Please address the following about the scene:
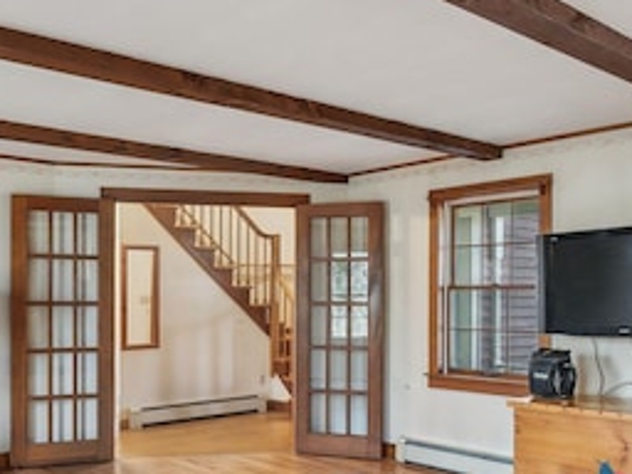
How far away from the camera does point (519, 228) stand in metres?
5.42

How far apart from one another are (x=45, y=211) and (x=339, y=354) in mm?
2631

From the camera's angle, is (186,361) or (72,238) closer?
(72,238)

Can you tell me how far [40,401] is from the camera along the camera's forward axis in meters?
5.90

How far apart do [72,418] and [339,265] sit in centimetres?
253

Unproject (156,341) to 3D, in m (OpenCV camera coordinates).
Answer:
(-1.75, 1.19, 8.23)

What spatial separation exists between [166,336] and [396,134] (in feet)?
15.0

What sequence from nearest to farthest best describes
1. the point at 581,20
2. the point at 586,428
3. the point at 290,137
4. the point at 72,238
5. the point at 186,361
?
1. the point at 581,20
2. the point at 586,428
3. the point at 290,137
4. the point at 72,238
5. the point at 186,361

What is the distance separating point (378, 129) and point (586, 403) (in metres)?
2.05

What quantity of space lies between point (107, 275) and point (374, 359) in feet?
7.49

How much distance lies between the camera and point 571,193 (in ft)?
16.2

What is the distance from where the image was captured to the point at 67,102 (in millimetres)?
4353

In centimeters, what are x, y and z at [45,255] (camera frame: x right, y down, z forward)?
(-214, 17, 602)

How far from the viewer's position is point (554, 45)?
118 inches

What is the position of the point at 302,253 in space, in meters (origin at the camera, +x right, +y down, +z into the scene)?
(-0.11, 0.16, 6.40)

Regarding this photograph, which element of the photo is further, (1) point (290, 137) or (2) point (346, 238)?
(2) point (346, 238)

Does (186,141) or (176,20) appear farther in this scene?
(186,141)

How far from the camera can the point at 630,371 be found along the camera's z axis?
451 cm

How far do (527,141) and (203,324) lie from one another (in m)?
4.71

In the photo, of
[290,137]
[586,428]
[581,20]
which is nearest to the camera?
[581,20]

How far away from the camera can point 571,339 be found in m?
4.85

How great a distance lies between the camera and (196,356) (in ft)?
27.9

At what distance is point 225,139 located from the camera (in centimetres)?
522
